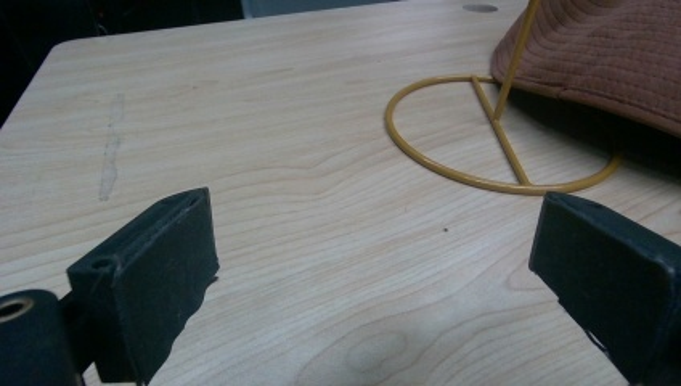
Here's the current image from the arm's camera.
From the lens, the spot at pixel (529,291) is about 150 mm away.
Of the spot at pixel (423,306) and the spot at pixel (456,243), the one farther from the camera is the spot at pixel (456,243).
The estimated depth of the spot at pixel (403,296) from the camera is 149 mm.
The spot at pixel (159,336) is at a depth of 69 mm.
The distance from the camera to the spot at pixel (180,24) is 1500 mm.
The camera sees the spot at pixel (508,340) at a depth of 134 mm.
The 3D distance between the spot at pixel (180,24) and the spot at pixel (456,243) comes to 1703 mm.
